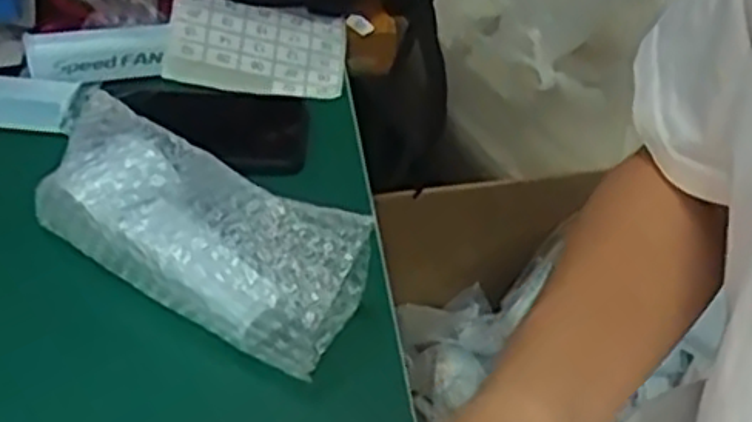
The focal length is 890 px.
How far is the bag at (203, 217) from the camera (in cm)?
51.0
